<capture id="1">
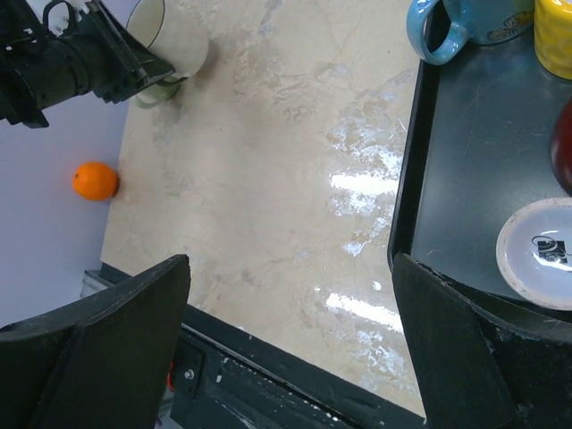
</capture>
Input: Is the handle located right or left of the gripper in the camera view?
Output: right
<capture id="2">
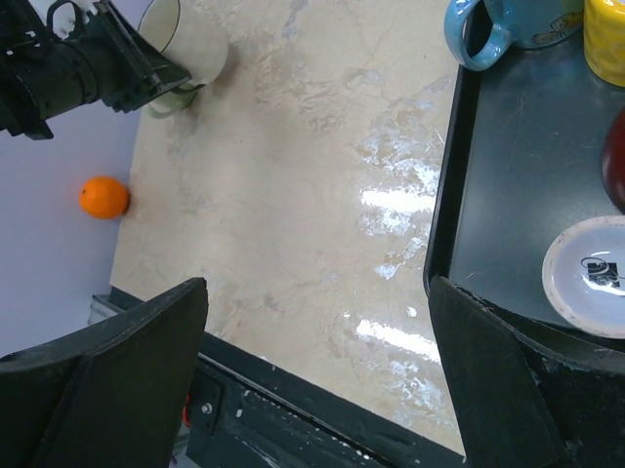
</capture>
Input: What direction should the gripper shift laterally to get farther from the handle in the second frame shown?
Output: left
